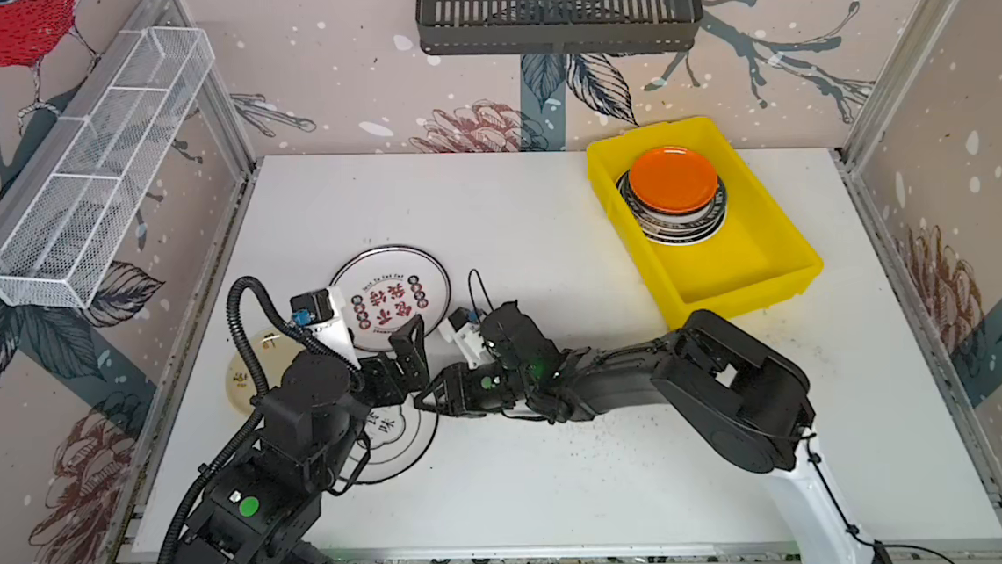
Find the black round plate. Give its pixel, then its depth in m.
(702, 222), 1.085 m
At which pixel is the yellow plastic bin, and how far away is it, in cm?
(759, 256), 110.3 cm
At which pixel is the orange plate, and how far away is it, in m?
(667, 181), 1.128 m
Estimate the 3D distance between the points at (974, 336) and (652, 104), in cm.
63.9
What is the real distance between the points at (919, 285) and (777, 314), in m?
0.287
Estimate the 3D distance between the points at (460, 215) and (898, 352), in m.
0.741
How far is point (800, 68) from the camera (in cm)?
115.9
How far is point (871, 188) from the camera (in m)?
1.256
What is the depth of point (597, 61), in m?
1.150
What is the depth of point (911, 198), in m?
1.121
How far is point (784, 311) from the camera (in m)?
1.031
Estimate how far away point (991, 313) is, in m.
0.915
